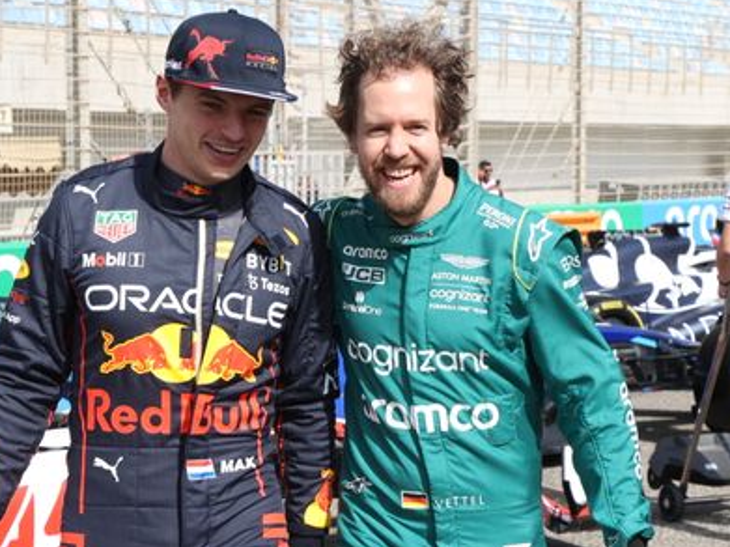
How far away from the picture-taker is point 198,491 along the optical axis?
2.72m

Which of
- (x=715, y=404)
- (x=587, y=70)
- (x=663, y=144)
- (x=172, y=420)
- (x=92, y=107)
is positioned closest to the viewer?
(x=172, y=420)

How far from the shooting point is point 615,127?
54.6 feet

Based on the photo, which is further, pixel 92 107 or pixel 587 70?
pixel 587 70

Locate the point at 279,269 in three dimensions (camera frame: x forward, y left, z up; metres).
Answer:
(2.85, 0.16, 0.01)

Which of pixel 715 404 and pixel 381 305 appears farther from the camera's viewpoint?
pixel 715 404

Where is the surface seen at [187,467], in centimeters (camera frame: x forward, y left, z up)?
(272, 32, -35)

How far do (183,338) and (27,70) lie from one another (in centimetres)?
871

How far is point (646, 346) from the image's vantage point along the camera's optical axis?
27.5 ft

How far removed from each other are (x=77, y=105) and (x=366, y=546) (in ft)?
25.9

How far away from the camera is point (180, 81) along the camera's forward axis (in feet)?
9.05

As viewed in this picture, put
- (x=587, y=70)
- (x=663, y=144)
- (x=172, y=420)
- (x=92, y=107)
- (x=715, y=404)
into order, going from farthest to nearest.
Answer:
(x=663, y=144), (x=587, y=70), (x=92, y=107), (x=715, y=404), (x=172, y=420)

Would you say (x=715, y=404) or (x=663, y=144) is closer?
(x=715, y=404)

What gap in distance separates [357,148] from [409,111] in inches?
5.6

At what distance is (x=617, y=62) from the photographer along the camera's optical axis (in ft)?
57.2

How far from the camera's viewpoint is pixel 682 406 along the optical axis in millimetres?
10266

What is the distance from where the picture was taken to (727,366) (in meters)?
7.19

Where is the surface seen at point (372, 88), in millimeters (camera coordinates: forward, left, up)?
(2769, -14, 341)

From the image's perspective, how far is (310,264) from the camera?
2.89 metres

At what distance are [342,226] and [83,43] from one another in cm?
735

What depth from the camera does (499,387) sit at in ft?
9.22

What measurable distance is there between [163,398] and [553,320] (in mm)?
740

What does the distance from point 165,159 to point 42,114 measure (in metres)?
8.69
